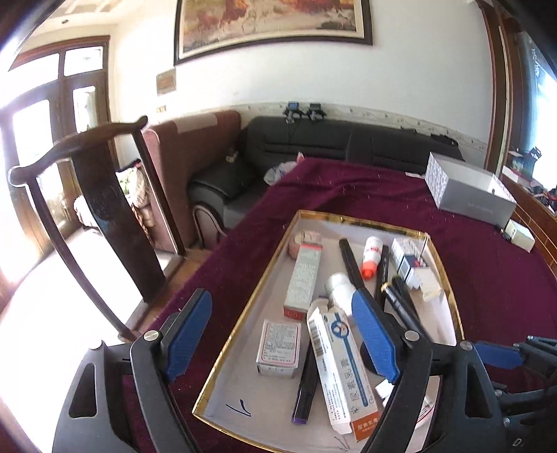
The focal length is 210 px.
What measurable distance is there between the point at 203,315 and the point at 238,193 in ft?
4.25

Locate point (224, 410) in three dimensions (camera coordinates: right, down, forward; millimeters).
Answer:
(-47, 149, 129)

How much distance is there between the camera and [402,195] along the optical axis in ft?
1.61

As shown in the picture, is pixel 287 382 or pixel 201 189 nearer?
pixel 287 382

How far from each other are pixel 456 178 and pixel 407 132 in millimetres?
1075

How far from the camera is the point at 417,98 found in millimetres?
1163

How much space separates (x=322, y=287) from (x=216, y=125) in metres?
1.50

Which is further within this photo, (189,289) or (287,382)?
(189,289)

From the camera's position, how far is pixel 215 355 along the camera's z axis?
17.4 centimetres

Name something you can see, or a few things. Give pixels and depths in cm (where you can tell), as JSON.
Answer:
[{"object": "dark wooden chair", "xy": [104, 209], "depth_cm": 38.8}, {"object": "long ointment carton", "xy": [343, 373], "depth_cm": 14.1}, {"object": "grey box", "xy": [470, 192]}, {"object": "small silver box", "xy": [279, 348], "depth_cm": 15.5}, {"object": "gold-rimmed white tray", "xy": [248, 314], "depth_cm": 18.5}]

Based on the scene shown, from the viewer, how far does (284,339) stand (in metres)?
0.16

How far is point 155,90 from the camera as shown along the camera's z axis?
1.71 metres

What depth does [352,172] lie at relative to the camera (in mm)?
625

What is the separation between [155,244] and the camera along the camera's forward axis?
1411 mm

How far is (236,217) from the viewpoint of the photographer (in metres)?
1.26

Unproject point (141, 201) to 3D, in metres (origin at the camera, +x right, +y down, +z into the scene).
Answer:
(-0.917, -0.218, 1.184)

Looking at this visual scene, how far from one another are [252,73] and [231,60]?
0.27 metres

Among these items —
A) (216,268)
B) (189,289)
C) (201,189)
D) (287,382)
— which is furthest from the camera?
(201,189)
